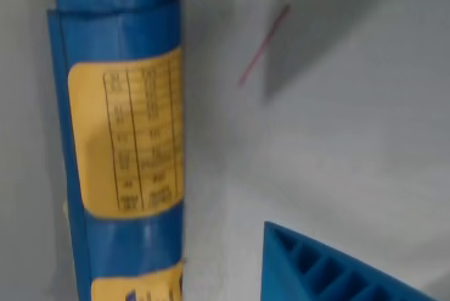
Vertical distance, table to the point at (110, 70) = 3.1 centimeters
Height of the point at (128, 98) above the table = 3.1 centimeters
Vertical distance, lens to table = 24.1 centimeters
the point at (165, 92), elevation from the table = 2.9 centimeters
